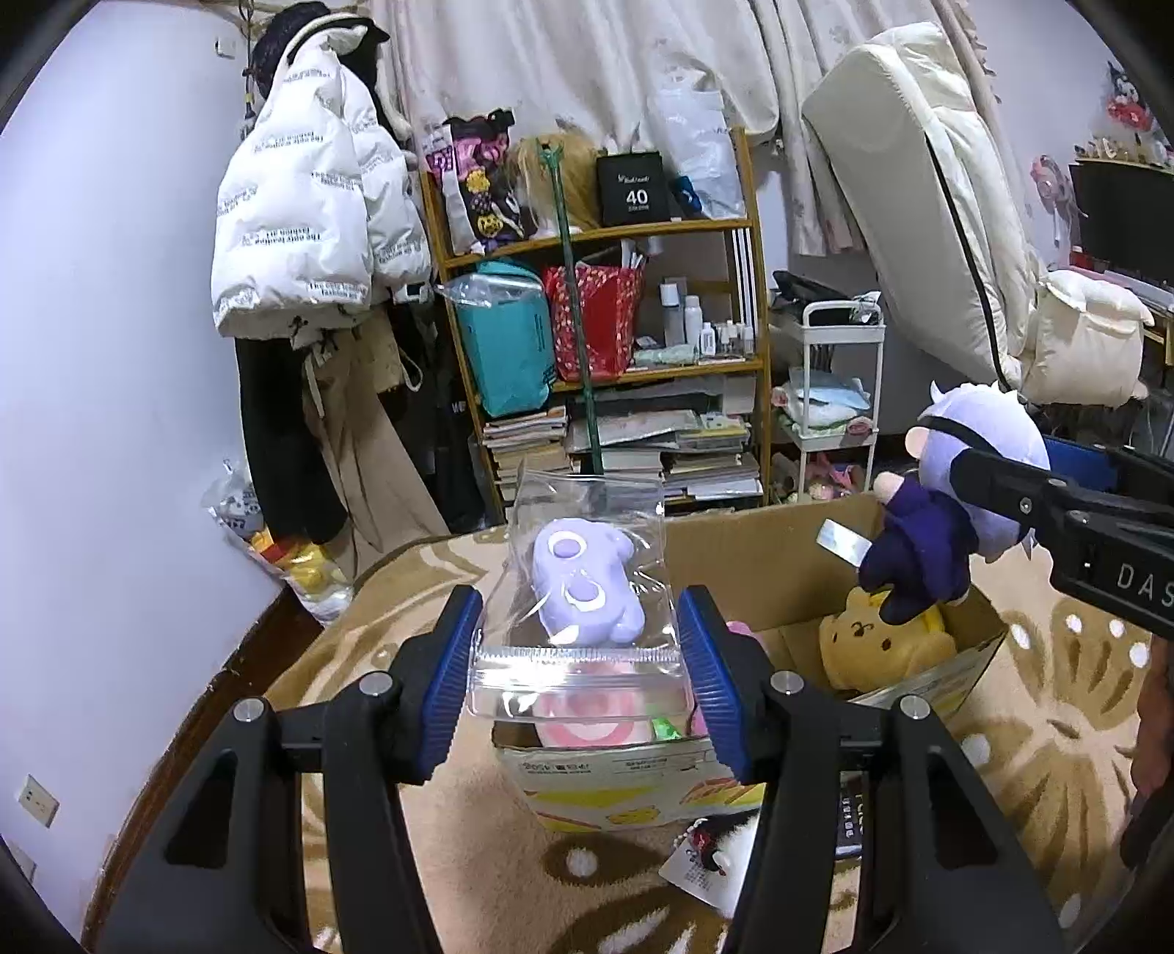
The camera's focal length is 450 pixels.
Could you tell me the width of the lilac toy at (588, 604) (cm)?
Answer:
roughly 2.5 cm
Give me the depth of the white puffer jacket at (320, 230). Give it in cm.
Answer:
roughly 54.8 cm
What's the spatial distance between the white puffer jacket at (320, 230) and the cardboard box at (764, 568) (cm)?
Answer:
roughly 74.8 cm
